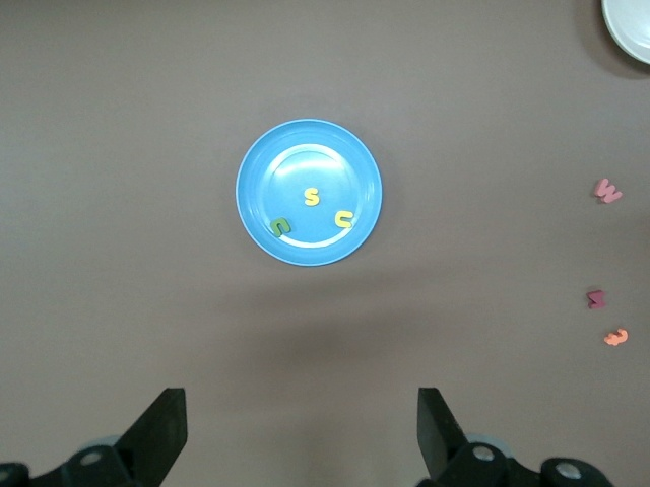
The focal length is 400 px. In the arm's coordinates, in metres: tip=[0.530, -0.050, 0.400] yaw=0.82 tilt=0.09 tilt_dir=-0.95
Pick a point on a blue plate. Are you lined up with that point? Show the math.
Blue plate: pixel (308, 178)
Going straight down, the gripper lands at: (325, 243)
Offset right in the picture ≈ -0.023 m
Offset up in the picture ≈ 0.091 m
Picture right, in the arm's axes = (cos(yaw), sin(yaw)) = (cos(0.82), sin(0.82)) = (0.682, 0.731)
Picture up, in the arm's axes = (-sin(yaw), cos(yaw)) = (-0.731, 0.682)
Move = offset right × picture right + offset up × picture up = -0.023 × (0.682, 0.731) + 0.091 × (-0.731, 0.682) = (-0.082, 0.045) m
Goal = tip + move = (0.530, -0.050) + (-0.082, 0.045) = (0.448, -0.005) m
Distance to move = √((-0.082)² + 0.045²) = 0.094 m
Lined up (within 0.02 m)? 0.094 ≥ 0.02, so no
